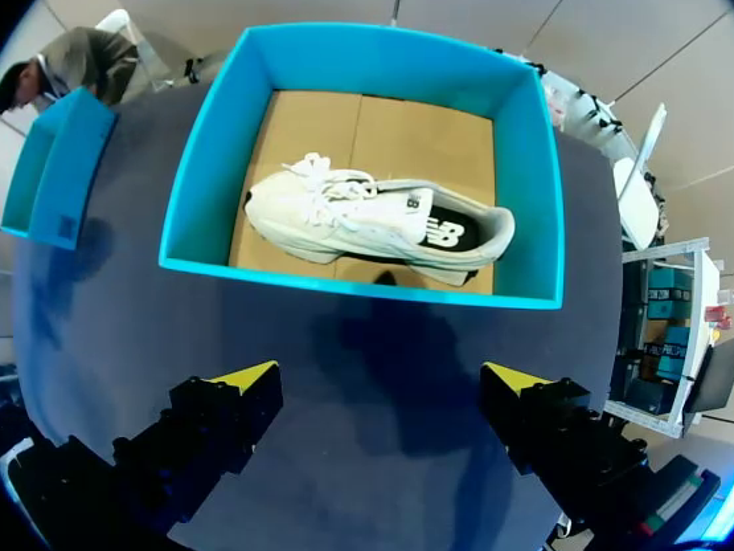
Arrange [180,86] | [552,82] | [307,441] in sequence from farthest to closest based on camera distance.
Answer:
[552,82] > [180,86] > [307,441]

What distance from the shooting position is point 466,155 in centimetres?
36.0

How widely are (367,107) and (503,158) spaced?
8.31 inches

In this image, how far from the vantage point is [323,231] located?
0.878ft

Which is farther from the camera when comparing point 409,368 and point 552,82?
point 552,82

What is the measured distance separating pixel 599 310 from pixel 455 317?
292mm

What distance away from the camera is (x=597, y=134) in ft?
4.174

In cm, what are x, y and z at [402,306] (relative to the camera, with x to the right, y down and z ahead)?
(4.5, 3.9, 34.7)

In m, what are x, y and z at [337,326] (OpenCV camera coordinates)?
(-0.036, 0.063, 0.342)

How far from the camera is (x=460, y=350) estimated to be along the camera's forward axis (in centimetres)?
34.6

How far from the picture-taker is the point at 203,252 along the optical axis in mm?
269

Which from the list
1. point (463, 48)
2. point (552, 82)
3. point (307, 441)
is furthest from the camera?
point (552, 82)

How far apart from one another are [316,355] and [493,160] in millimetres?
373

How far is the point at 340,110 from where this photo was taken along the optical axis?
1.164 ft

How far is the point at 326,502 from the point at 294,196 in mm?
435

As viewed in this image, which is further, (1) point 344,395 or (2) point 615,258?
(2) point 615,258

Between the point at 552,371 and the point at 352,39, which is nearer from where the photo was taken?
the point at 352,39

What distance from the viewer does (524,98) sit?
0.263 m

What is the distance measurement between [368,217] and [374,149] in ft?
0.538

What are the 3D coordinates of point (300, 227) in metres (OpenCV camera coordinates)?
(-0.067, -0.048, 0.272)

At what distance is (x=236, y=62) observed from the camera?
0.224 meters

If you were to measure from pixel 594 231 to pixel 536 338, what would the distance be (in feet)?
0.756

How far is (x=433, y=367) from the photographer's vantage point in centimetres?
34.4
